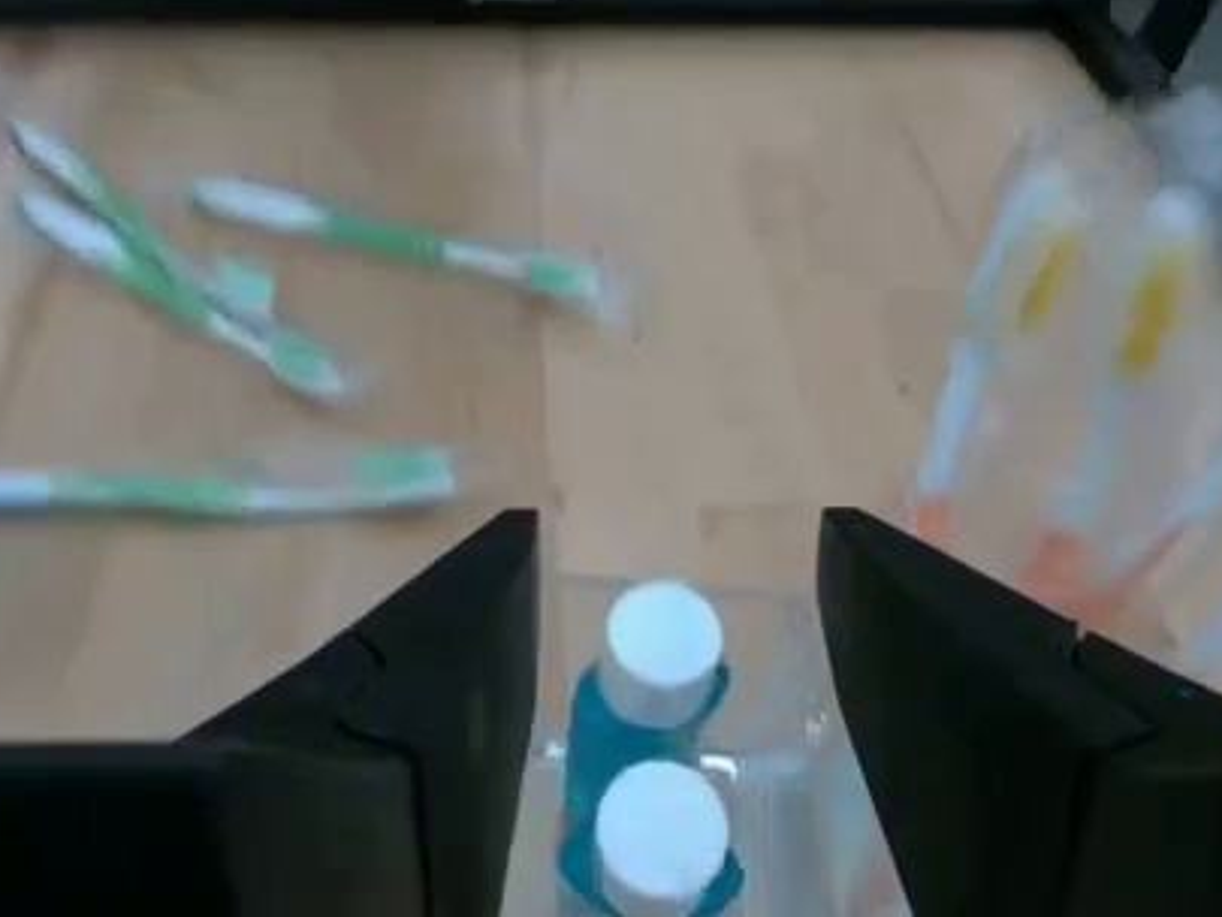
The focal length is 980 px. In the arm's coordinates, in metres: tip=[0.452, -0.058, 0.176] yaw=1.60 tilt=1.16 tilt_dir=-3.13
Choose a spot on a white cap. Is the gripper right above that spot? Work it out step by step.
White cap: at (662, 625)
Where the gripper would land: (632, 828)
Offset right in the image ≈ 0.007 m
Offset up in the image ≈ 0.038 m
Image right, in the arm's axes = (cos(yaw), sin(yaw)) = (cos(1.60), sin(1.60)) = (-0.029, 1.000)
Image up, in the arm's axes = (-sin(yaw), cos(yaw)) = (-1.000, -0.029)
Move = offset right × image right + offset up × image up = 0.007 × (-0.029, 1.000) + 0.038 × (-1.000, -0.029) = (-0.038, 0.006) m
Target = tip + move = (0.452, -0.058) + (-0.038, 0.006) = (0.414, -0.052) m
Distance to move = √((-0.038)² + 0.006²) = 0.038 m
Lined up (within 0.02 m)? 0.038 ≥ 0.02, so no
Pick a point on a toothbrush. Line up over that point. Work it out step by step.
Toothbrush: at (562, 279)
Where the gripper would land: (632, 828)
Offset right in the image ≈ -0.015 m
Offset up in the image ≈ 0.235 m
Image right, in the arm's axes = (cos(yaw), sin(yaw)) = (cos(1.60), sin(1.60)) = (-0.029, 1.000)
Image up, in the arm's axes = (-sin(yaw), cos(yaw)) = (-1.000, -0.029)
Move = offset right × image right + offset up × image up = -0.015 × (-0.029, 1.000) + 0.235 × (-1.000, -0.029) = (-0.235, -0.022) m
Target = tip + move = (0.452, -0.058) + (-0.235, -0.022) = (0.217, -0.080) m
Distance to move = √((-0.235)² + (-0.022)²) = 0.236 m
Lined up before moving (within 0.02 m)? 0.236 ≥ 0.02, so no
